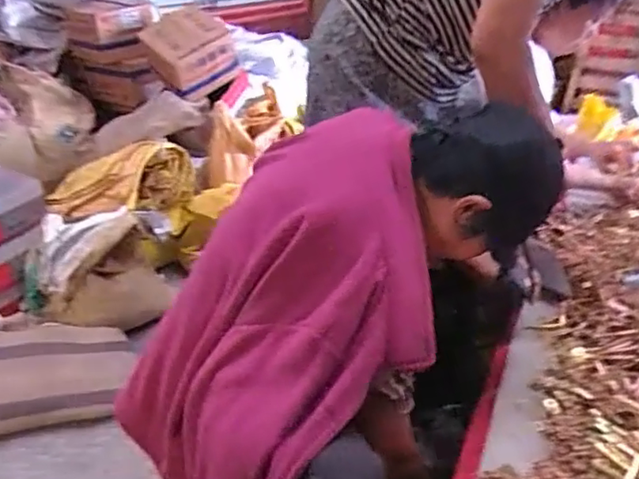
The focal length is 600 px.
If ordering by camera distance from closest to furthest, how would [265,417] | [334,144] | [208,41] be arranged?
[265,417]
[334,144]
[208,41]

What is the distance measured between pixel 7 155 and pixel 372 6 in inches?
55.35

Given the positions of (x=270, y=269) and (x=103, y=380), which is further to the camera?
(x=103, y=380)

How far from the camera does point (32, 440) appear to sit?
1342 millimetres

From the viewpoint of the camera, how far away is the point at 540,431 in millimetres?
829

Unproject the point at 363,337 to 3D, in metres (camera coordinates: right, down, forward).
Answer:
(0.054, 0.123, 0.751)

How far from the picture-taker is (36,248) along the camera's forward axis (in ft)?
5.113

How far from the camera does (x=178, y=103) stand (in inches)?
80.30

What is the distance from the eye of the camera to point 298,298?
0.788m

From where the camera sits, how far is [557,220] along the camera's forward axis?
1.215 meters

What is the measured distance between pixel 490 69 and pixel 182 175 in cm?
106.6

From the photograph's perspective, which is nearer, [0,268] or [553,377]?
[553,377]

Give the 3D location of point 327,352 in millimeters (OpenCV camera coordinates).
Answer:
(10, 141, 753)

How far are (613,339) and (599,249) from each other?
276mm

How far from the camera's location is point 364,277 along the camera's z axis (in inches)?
30.30

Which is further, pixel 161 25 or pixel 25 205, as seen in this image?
pixel 161 25

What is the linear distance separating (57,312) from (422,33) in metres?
1.149

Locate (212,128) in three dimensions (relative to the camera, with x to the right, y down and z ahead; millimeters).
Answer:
(-375, -389, 2076)

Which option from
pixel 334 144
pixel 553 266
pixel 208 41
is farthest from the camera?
pixel 208 41

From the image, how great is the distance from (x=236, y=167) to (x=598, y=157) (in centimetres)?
116.1

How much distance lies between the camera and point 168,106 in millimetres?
1997

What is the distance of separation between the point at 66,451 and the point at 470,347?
91.0cm

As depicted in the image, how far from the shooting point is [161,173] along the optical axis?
186.6 cm
